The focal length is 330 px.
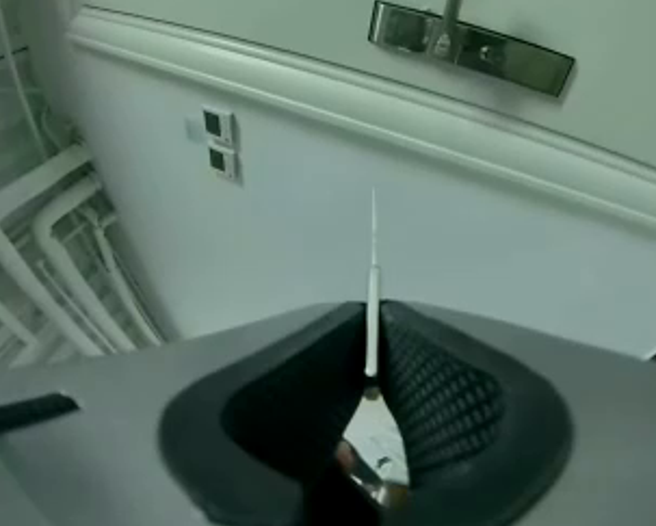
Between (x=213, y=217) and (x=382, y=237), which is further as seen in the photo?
(x=213, y=217)

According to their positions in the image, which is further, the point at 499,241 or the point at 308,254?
the point at 308,254

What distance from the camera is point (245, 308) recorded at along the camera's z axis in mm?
1375

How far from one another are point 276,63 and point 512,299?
75.8cm

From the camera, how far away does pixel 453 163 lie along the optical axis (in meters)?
0.548

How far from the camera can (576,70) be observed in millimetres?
338

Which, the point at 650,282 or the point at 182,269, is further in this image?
the point at 182,269

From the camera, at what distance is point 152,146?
35.12 inches

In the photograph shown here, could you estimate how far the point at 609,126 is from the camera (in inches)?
14.96

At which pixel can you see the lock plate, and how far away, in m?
[470,46], 0.371 m

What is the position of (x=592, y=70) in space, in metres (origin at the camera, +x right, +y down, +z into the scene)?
(0.393, -0.256, 0.328)

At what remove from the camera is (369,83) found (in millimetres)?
493

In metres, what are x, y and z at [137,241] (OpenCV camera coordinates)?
(-0.865, -0.054, 1.445)

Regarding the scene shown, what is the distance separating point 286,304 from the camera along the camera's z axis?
1.192 metres

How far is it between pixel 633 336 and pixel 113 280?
80.35 inches

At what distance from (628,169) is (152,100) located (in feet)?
3.589

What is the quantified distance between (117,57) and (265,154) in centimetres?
51.7

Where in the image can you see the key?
(375, 275)

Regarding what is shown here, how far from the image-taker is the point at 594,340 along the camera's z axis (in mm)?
770
